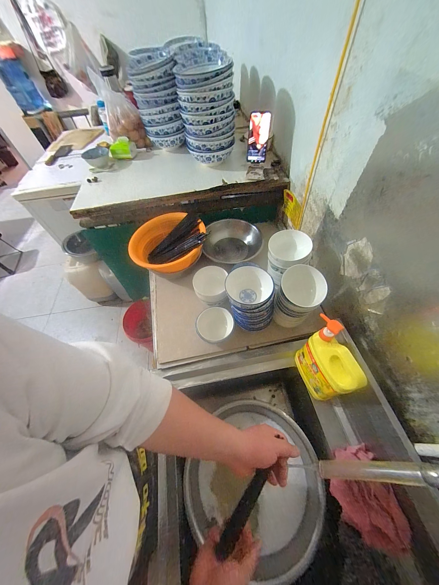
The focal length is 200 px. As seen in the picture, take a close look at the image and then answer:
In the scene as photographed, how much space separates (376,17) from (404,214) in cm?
39.2

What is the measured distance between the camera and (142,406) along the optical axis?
0.984 ft

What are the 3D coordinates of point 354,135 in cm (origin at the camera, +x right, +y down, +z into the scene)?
(33.0, -38.4, 49.6)

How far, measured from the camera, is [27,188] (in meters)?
1.22

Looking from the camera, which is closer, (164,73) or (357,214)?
(357,214)

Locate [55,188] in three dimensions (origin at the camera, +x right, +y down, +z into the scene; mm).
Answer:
(-996, -634, 1231)

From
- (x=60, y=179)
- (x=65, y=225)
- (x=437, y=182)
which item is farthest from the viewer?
(x=65, y=225)

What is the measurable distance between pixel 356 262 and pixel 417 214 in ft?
0.59

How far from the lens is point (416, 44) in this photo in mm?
346

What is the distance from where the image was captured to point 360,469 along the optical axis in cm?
29.1

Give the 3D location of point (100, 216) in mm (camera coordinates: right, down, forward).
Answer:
(-493, -317, 841)

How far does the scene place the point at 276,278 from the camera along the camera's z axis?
2.133 feet

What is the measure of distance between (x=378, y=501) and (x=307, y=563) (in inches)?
9.04

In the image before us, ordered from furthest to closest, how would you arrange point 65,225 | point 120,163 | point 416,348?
point 65,225
point 120,163
point 416,348

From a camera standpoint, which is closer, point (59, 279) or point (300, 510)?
point (300, 510)

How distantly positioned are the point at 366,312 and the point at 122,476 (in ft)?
2.02

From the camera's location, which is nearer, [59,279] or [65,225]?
[65,225]

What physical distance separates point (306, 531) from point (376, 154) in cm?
95.1

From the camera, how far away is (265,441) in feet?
1.20

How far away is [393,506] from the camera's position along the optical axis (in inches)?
17.72

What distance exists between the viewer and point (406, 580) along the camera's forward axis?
15.45 inches

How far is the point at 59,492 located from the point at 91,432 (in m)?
0.07

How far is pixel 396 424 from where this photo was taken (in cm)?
44.8
